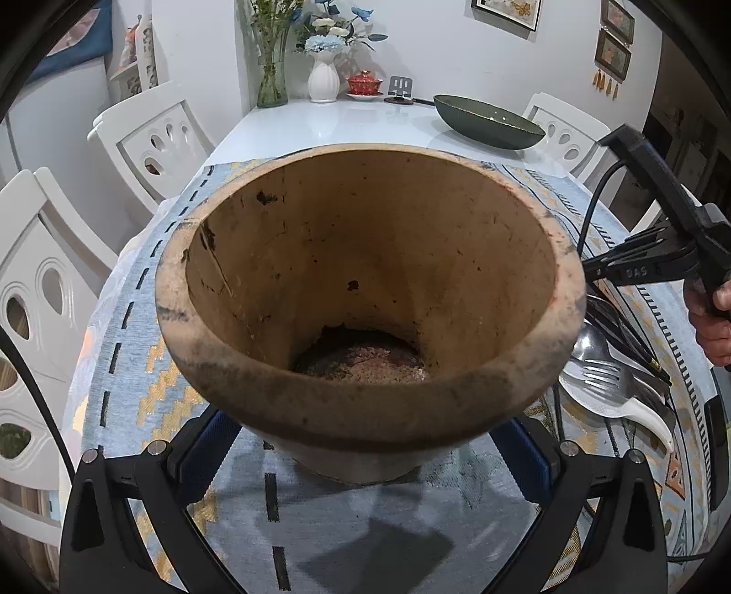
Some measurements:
[request] closer to camera: the long table @ 329,124 or the green bowl @ 489,121? Answer in a sentence.
[reply] Between the long table @ 329,124 and the green bowl @ 489,121, the one closer to the camera is the green bowl.
[request] which one closer to camera, the spot at pixel 395,209 or the spot at pixel 341,283? Answer in a sentence.
[reply] Between the spot at pixel 341,283 and the spot at pixel 395,209, the nearer to the camera turns out to be the spot at pixel 395,209.
[request] Range to the clay pot @ 370,292? Answer in a sentence.
[reply] In this image, the depth of the clay pot @ 370,292 is roughly 5.3 in.
[request] From the camera's point of view, is the spot at pixel 137,324 or the spot at pixel 271,296 farther away? Answer in a sentence.
[reply] Between the spot at pixel 271,296 and the spot at pixel 137,324, the more distant from the lens is the spot at pixel 137,324.
[request] I wonder if the spot at pixel 354,301 is further away from the camera than the spot at pixel 415,133.
[reply] No
[request] Are the camera and the spot at pixel 519,316 less than 2 in apart?
[reply] No
[request] How far apart are the long table @ 329,124 and the clay pot @ 370,292 in real space, point to point? Answer in a sentence.
[reply] Between the long table @ 329,124 and the clay pot @ 370,292, the distance is 21.2 in.
